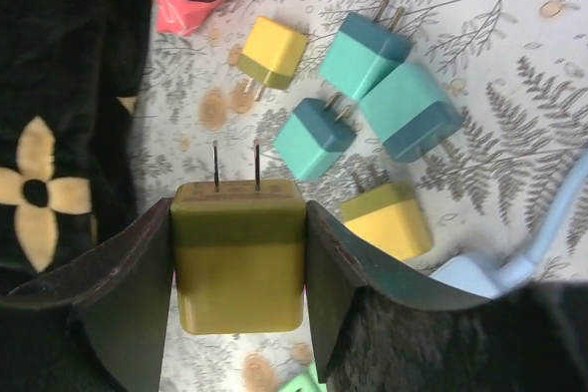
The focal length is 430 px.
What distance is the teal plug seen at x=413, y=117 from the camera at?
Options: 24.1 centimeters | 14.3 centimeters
24.1 centimeters
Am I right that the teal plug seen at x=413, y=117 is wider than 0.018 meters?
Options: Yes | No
Yes
